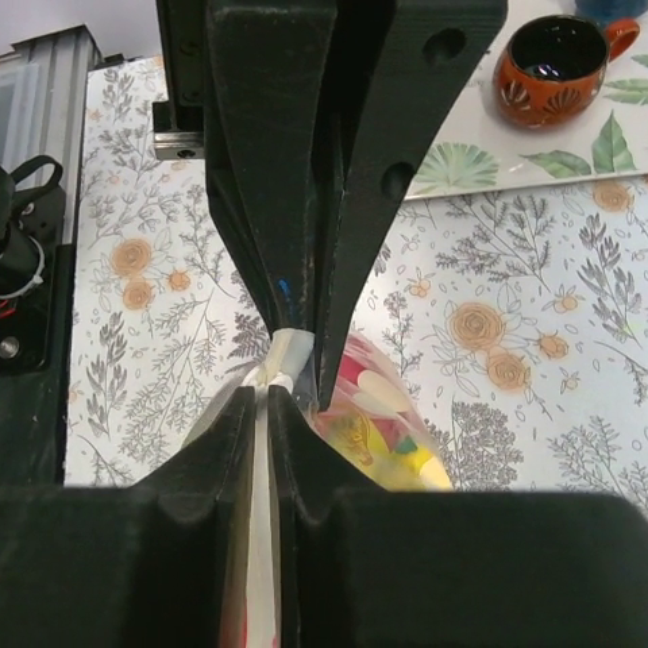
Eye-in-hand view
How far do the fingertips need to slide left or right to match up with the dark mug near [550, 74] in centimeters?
right by 23.7 centimetres

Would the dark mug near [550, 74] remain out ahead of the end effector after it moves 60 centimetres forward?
nope

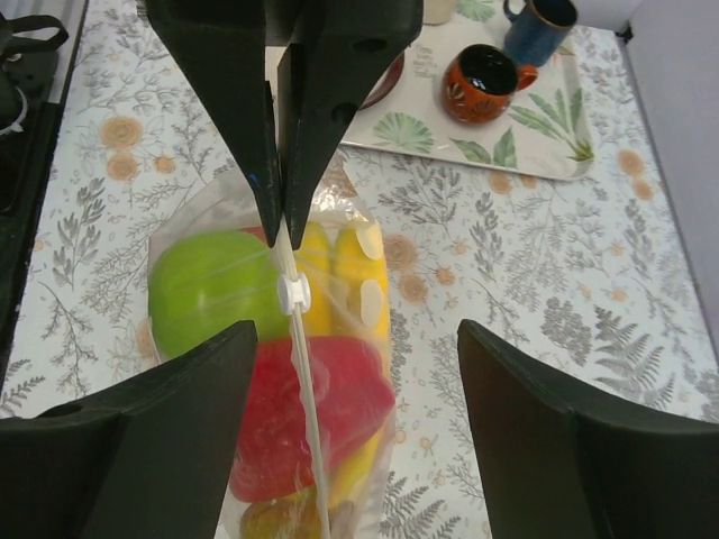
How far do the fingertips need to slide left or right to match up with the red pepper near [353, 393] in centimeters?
left by 0.2 centimetres

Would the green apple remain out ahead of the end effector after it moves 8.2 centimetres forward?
nope

